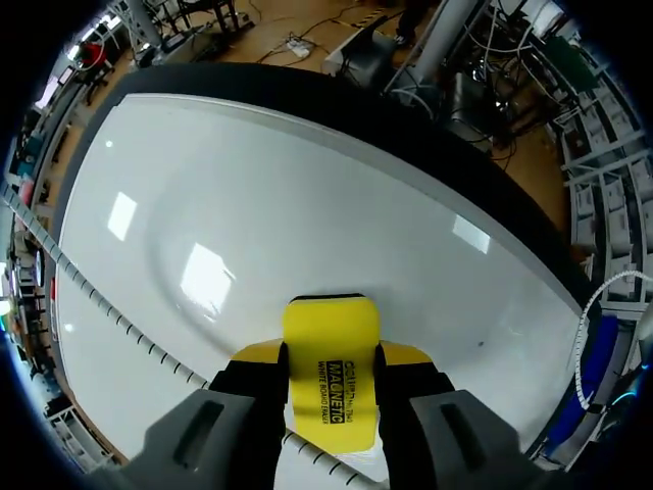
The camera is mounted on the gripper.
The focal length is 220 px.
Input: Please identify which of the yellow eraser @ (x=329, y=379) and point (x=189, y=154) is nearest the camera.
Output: the yellow eraser @ (x=329, y=379)
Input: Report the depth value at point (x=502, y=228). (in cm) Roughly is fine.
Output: ~14cm
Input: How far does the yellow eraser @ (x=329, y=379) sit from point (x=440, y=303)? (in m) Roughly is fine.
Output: ~0.09m
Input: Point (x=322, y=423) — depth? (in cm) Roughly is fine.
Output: ~8cm
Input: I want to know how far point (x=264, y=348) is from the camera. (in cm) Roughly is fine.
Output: ~9cm
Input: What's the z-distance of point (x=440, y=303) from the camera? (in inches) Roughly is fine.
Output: ~5in
